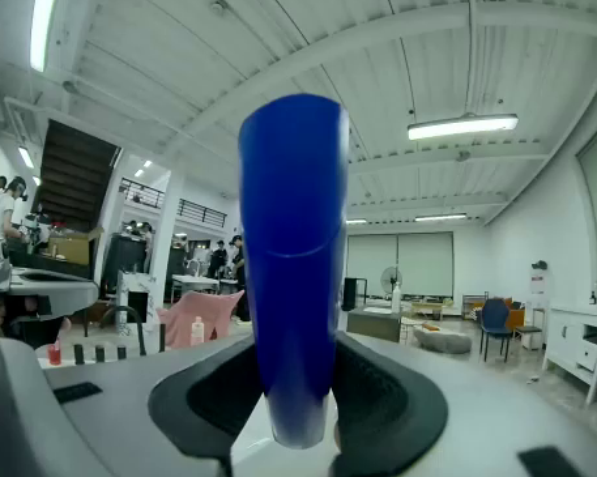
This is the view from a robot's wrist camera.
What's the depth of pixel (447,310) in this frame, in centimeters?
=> 456.0 centimeters from the camera.
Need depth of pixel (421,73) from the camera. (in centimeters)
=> Pixel (421,73) sits about 132.9 centimeters away.
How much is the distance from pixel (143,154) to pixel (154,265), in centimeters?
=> It's about 187.8 centimeters.
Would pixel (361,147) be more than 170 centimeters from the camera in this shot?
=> yes
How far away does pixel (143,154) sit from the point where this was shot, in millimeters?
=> Approximately 2661 millimeters.
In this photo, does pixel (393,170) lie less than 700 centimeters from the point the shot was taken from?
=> yes
